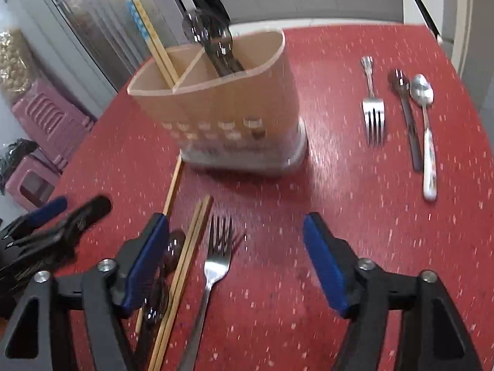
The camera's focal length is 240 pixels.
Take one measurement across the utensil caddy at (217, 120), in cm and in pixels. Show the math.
Physical size ≈ 12.4 cm
Endpoints: (207, 56), (226, 169)
Size in pixels = √((226 − 207)² + (169 − 56)²) = 115 px
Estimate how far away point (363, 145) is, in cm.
24.1
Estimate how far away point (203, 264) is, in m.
0.224
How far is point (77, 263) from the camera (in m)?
0.276
